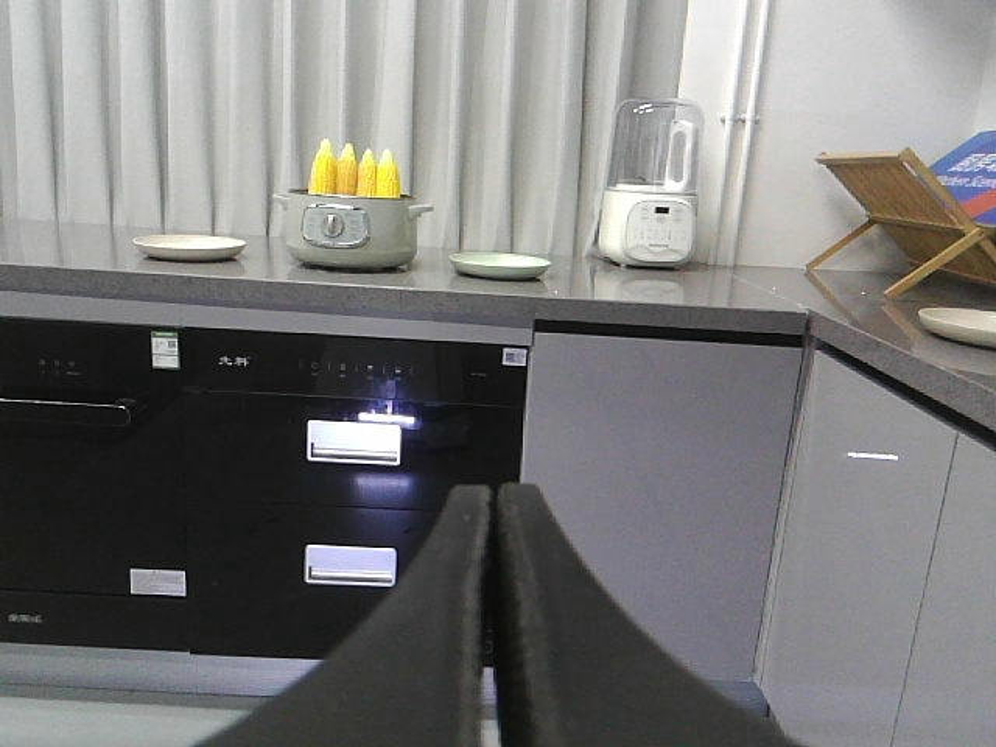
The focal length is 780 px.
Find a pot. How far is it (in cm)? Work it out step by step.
Location: (347, 232)
Edges: (283, 227), (415, 234)
Span in pixels = √((415 - 283)² + (234 - 227)²) = 132 px
Actual span ≈ 23.9 cm
Depth = focal length × actual span / span in pixels = 780 × 23.9 / 132 = 141.2 cm
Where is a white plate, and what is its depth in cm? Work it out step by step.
Location: (500, 265)
Edges: (453, 266), (548, 266)
Span in pixels = 548 - 453 = 95 px
Actual span ≈ 17.6 cm
Depth = focal length × actual span / span in pixels = 780 × 17.6 / 95 = 144.5 cm
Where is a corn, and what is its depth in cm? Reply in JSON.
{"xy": [322, 167], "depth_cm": 148.4}
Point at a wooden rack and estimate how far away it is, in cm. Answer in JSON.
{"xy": [900, 195], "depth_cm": 155.8}
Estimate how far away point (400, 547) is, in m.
1.418
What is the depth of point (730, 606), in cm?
145.0
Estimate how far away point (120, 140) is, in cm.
185.9
